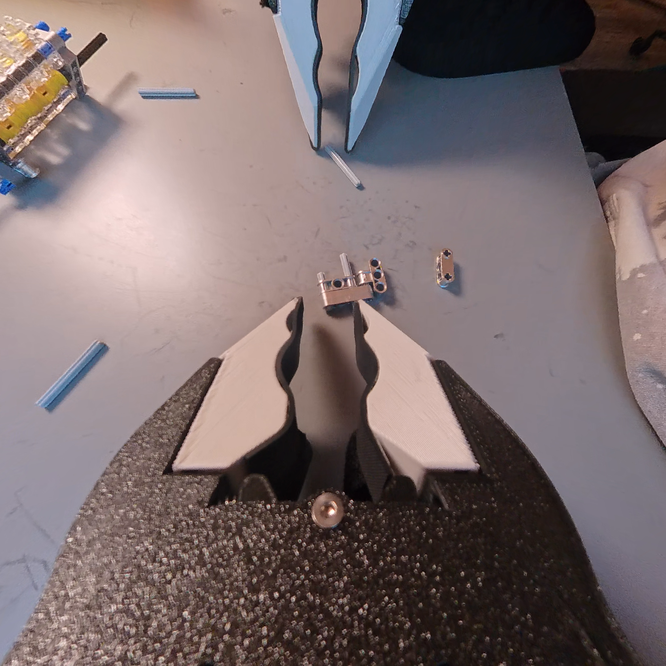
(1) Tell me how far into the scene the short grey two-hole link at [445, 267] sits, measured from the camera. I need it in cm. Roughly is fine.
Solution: 17
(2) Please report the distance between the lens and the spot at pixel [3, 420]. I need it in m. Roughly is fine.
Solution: 0.14
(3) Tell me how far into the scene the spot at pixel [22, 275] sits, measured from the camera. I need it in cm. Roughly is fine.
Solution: 16
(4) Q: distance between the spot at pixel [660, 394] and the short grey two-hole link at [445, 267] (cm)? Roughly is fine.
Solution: 12
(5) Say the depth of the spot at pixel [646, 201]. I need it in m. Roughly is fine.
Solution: 0.18
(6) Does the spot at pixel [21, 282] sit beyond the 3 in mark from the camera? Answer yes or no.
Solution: yes
